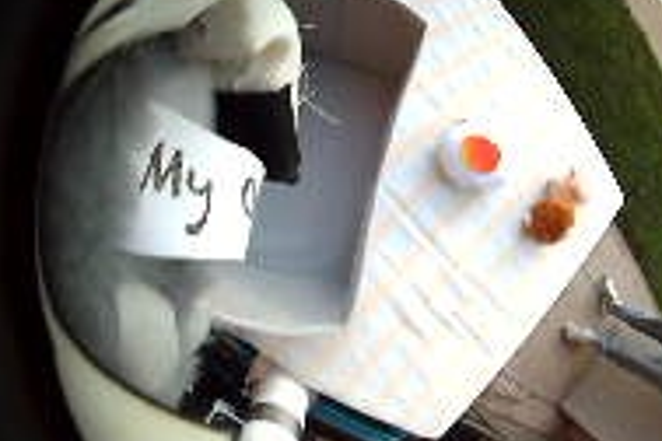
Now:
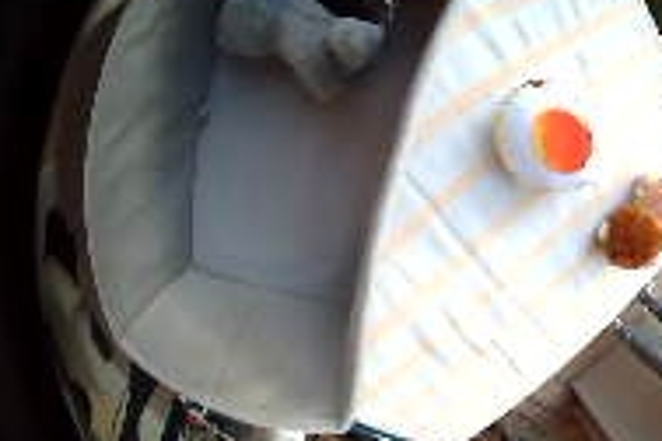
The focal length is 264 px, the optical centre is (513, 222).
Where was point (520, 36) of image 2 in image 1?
[450, 92]
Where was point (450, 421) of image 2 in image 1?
[430, 399]
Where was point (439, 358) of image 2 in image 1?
[414, 330]
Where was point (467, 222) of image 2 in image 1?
[425, 216]
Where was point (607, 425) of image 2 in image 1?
[604, 437]
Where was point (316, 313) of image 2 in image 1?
[322, 282]
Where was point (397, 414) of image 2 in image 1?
[384, 394]
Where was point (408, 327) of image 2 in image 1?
[388, 301]
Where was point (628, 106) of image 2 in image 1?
[533, 129]
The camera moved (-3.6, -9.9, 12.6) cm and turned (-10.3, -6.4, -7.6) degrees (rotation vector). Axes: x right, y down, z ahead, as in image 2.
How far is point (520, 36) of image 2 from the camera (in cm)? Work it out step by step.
In image 1: (450, 92)
Lens distortion: too large to triangulate
Depth ~ 24.5 cm
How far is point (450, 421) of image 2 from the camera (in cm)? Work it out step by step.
In image 1: (430, 399)
Lens distortion: too large to triangulate
Depth ~ 37.2 cm
